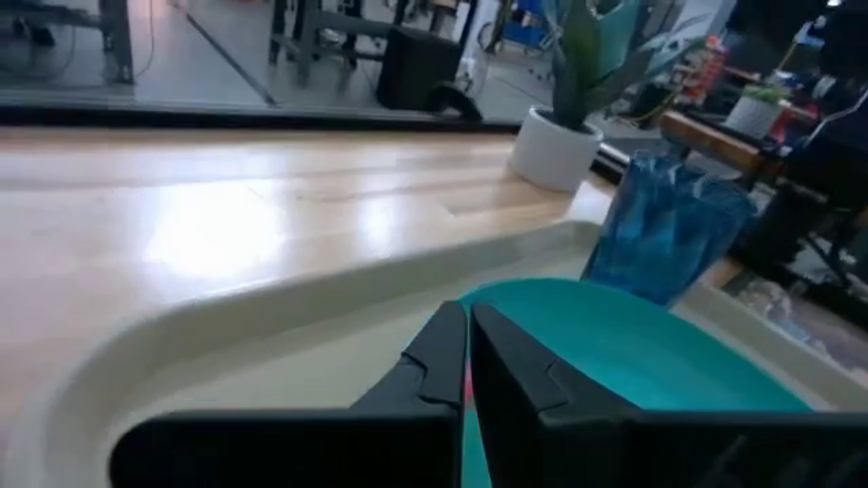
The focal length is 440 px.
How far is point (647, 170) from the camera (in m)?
0.29
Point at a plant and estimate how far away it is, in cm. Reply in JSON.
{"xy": [598, 68], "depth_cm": 48.3}
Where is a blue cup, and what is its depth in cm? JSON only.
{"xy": [680, 210], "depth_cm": 27.5}
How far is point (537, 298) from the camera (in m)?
0.28
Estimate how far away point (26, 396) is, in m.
0.17
